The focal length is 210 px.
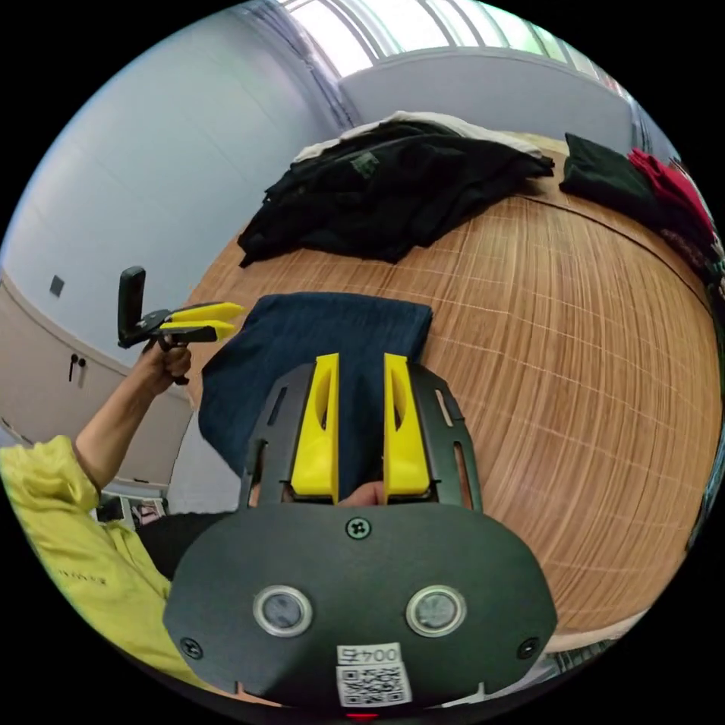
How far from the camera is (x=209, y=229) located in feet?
4.350

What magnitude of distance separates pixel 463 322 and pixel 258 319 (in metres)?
0.415

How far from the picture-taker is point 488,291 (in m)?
0.343

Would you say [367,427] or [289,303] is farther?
[289,303]

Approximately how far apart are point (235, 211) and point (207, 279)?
107.0 cm

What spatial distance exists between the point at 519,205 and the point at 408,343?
570mm

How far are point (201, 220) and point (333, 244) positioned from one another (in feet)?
5.557

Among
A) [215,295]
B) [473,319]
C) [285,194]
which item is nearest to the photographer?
[473,319]

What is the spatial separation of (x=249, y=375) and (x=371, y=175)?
21.83 inches

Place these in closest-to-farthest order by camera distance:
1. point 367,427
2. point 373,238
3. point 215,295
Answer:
point 367,427 < point 373,238 < point 215,295

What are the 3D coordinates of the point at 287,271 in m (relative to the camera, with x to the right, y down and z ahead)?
(-0.243, -0.297, 0.629)

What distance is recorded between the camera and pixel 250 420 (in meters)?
0.338

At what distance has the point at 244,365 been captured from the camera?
0.399 meters

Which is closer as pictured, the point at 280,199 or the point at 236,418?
the point at 236,418

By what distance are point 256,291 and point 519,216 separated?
2.722 ft

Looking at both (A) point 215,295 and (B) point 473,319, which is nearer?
(B) point 473,319

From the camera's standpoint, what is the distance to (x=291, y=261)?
2.116 ft

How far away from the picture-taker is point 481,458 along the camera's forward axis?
0.821ft

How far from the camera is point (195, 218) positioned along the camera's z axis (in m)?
1.183

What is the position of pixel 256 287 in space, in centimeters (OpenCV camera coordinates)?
(-37.2, -26.7, 67.0)

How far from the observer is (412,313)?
0.274 metres

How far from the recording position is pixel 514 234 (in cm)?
36.7

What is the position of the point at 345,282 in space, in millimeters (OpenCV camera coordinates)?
(-42, -193, 493)
